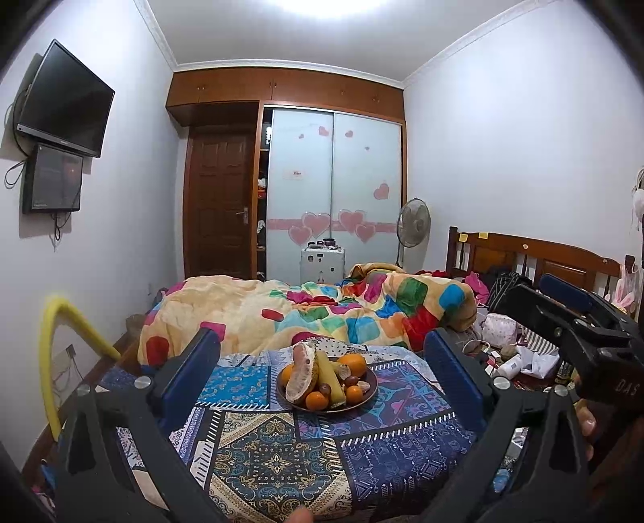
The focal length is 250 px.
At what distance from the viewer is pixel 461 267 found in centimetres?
168.1

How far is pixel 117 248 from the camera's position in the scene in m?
1.31

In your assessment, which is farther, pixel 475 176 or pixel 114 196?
pixel 475 176

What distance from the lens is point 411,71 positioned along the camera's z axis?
6.313 ft

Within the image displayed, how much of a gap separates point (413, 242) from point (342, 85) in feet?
5.82

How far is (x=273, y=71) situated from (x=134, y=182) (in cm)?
171.2

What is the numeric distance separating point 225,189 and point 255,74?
1358mm

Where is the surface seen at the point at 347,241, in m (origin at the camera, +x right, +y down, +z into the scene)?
(0.245, -0.180, 2.418)

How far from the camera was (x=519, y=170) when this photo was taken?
107.7 cm

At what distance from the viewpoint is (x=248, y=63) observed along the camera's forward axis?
6.078ft

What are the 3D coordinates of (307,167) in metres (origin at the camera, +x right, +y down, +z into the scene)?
(-0.145, -0.874, 2.252)

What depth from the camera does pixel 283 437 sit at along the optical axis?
0.30m

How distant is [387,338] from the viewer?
2.555ft

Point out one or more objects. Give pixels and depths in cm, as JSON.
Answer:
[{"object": "fruit plate", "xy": [372, 388], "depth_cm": 40.6}, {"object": "quilt", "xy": [322, 310], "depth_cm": 97.1}]

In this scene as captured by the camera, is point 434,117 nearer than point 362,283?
No

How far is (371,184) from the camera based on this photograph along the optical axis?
7.838 feet

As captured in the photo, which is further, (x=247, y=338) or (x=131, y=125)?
(x=131, y=125)

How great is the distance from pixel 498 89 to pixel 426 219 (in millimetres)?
1278
